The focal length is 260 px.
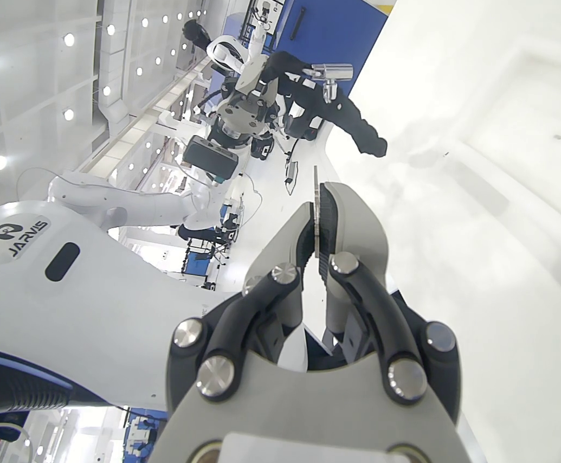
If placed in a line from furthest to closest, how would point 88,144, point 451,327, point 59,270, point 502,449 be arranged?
point 88,144 > point 59,270 > point 451,327 > point 502,449

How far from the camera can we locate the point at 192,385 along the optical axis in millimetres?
68

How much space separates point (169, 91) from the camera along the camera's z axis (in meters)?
5.773

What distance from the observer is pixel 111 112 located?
4983 millimetres

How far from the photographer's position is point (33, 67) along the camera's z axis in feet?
10.566

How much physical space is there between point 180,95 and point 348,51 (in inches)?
217.67

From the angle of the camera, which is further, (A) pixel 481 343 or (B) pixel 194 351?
(A) pixel 481 343

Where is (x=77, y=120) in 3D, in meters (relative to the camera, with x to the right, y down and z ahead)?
(-3.362, -1.838, 4.305)

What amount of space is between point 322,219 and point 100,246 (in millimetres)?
461

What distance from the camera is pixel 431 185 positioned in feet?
1.248

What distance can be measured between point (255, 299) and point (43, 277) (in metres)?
0.409

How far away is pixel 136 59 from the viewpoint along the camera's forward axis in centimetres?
497.1

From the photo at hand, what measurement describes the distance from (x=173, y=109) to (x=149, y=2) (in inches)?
80.32

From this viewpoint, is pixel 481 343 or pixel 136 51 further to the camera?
pixel 136 51

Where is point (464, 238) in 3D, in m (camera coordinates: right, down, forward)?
(0.241, 0.010, 0.315)

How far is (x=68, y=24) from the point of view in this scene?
11.122 ft

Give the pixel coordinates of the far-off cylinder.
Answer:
(331, 71)

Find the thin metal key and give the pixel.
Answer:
(317, 207)

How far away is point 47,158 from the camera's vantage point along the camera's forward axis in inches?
157.98
